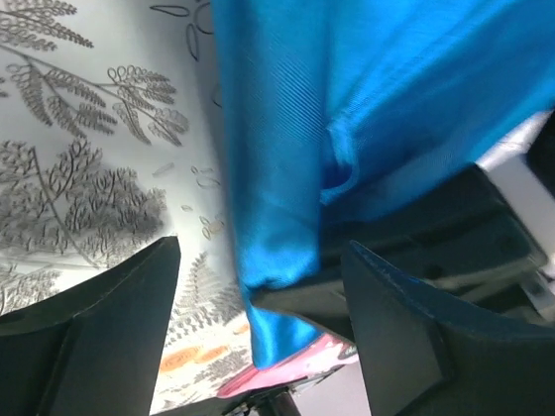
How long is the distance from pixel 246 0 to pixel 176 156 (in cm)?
5.5

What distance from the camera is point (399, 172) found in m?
0.184

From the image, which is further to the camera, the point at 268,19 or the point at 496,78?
the point at 496,78

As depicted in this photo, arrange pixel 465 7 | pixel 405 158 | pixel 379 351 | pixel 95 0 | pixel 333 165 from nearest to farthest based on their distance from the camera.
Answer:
pixel 95 0 → pixel 379 351 → pixel 465 7 → pixel 333 165 → pixel 405 158

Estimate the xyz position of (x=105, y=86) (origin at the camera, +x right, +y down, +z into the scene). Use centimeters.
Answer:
(-4.2, -3.0, 9.3)

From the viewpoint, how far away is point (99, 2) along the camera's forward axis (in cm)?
7.8

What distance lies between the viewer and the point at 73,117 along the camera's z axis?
0.095 meters

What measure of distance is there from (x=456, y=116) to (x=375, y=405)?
126 mm

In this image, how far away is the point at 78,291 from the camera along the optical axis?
0.295ft

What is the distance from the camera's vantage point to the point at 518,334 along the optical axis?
0.201ft

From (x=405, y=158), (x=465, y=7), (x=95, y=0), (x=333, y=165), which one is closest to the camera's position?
(x=95, y=0)

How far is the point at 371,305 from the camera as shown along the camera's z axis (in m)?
0.110

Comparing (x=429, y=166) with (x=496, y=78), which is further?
(x=429, y=166)

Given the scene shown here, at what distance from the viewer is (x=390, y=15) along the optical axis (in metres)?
0.115

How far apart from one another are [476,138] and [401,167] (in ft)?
0.130

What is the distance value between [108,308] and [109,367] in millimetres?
13

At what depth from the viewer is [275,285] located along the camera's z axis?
0.171 m

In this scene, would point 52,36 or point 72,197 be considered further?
point 72,197

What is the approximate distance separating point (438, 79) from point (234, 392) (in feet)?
1.460

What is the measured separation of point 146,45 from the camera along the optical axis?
0.296 ft

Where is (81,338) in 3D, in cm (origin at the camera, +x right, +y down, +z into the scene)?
(-3.6, 2.4, 7.0)

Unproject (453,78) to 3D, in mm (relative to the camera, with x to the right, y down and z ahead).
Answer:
(69, -51, 153)

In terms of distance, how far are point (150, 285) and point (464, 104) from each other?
0.482 feet
